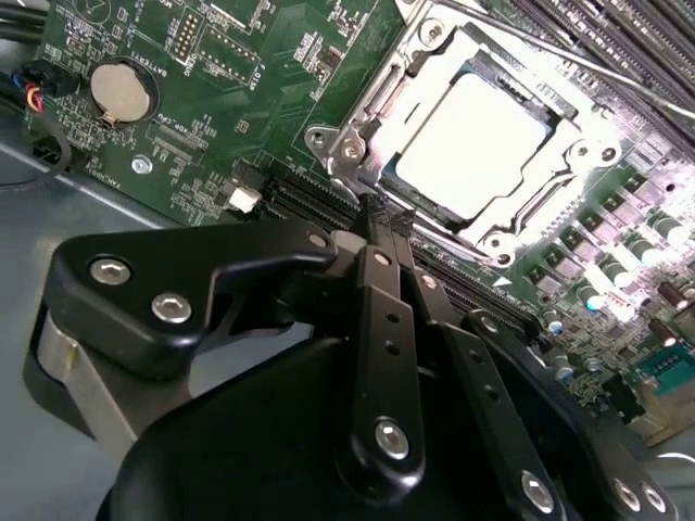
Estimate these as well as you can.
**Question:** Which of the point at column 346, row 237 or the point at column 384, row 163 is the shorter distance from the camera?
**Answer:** the point at column 346, row 237

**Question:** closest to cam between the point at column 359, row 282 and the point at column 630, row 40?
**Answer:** the point at column 359, row 282

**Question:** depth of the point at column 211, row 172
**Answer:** 0.169 m

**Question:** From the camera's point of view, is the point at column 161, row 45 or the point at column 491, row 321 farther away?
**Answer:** the point at column 161, row 45

